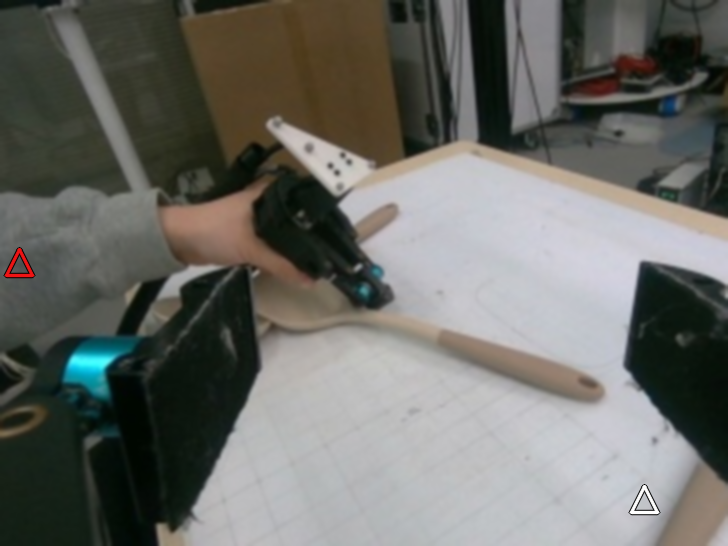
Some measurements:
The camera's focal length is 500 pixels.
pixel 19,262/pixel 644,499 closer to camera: pixel 644,499
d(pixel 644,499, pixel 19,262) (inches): 17.0
